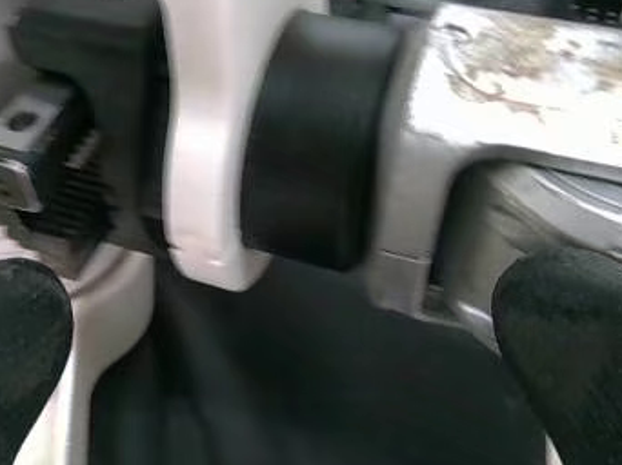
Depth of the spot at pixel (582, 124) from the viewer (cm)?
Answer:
11.1 centimeters, roughly.
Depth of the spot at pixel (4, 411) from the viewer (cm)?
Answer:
7.6 centimeters, roughly.
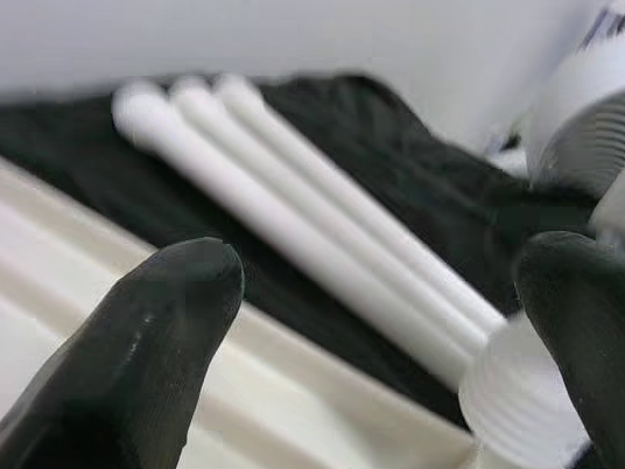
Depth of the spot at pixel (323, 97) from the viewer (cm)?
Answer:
60.0 centimeters, roughly.
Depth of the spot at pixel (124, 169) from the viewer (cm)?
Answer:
35.9 centimeters, roughly.
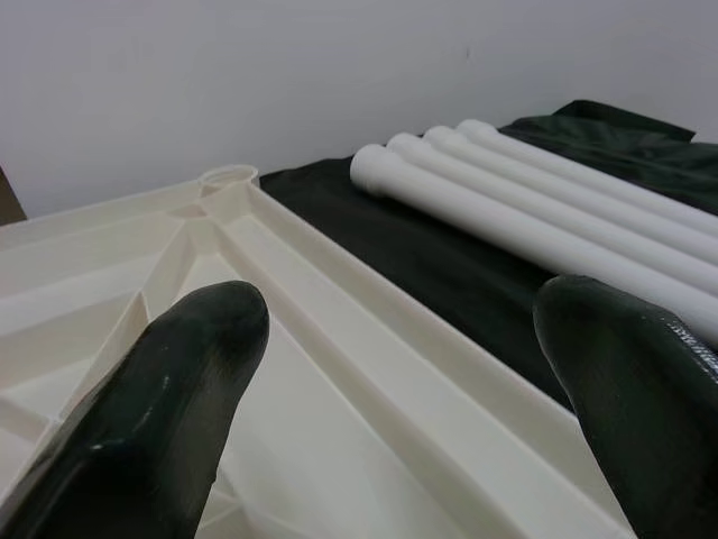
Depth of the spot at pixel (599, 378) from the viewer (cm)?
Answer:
7.8 centimeters, roughly.
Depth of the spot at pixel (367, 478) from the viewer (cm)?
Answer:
18.2 centimeters, roughly.
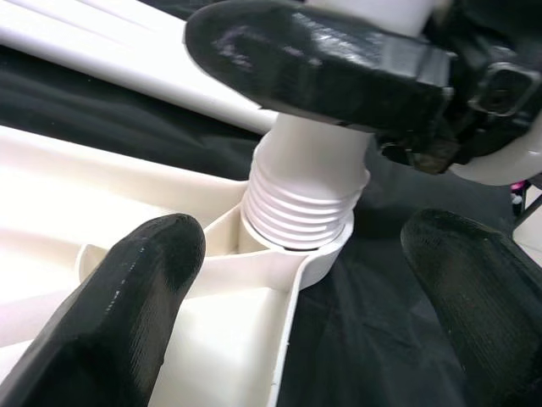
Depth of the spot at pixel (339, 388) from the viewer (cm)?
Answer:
14.4 centimeters, roughly.
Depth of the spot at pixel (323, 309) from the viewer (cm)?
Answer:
16.6 centimeters, roughly.
